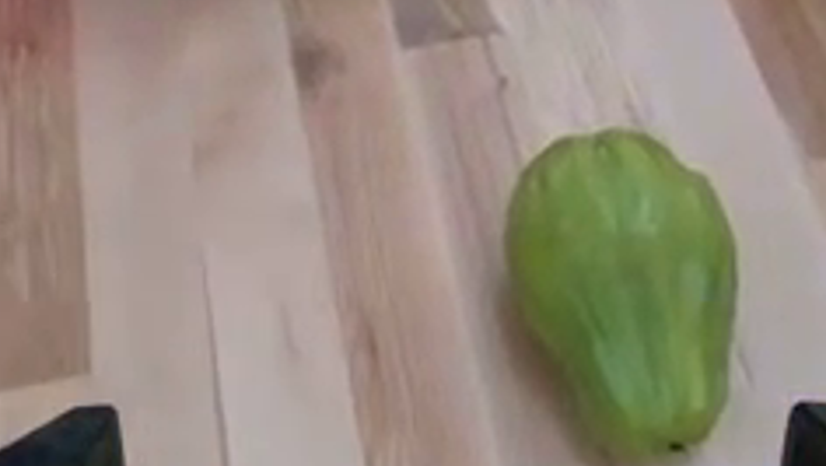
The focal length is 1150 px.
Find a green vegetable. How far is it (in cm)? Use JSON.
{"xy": [621, 229], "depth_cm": 34.6}
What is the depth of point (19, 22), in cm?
47.7
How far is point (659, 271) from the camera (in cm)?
34.2
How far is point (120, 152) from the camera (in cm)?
44.0
